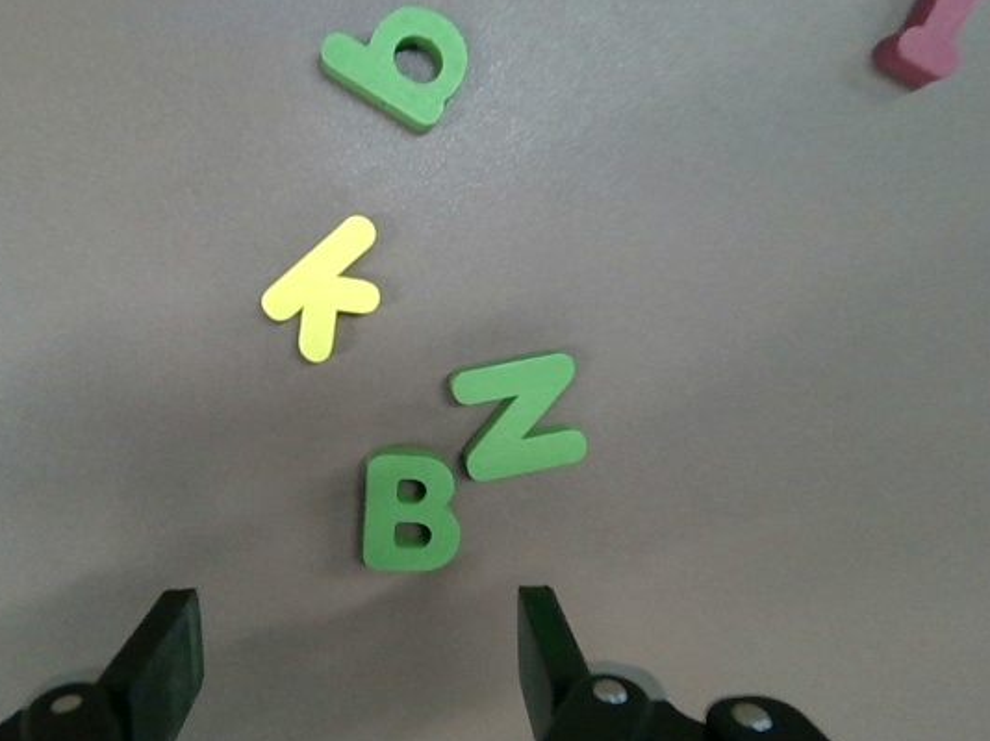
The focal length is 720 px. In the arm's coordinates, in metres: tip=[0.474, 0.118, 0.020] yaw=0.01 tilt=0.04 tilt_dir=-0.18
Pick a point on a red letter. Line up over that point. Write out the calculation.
Red letter: at (929, 13)
Spot straight below the gripper: (360, 563)
Offset right in the image: about 0.141 m
Offset up in the image: about 0.139 m
Image right, in the arm's axes = (cos(yaw), sin(yaw)) = (cos(0.01), sin(0.01)) = (1.000, 0.010)
Image up, in the arm's axes = (-sin(yaw), cos(yaw)) = (-0.010, 1.000)
Move = offset right * image right + offset up * image up = 0.141 * (1.000, 0.010) + 0.139 * (-0.010, 1.000) = (0.140, 0.140) m
Goal = tip + move = (0.474, 0.118) + (0.140, 0.140) = (0.614, 0.258) m
Distance to move = sqrt(0.140^2 + 0.140^2) = 0.198 m
Lined up before the move (within 0.02 m)? 0.198 >= 0.02, so no
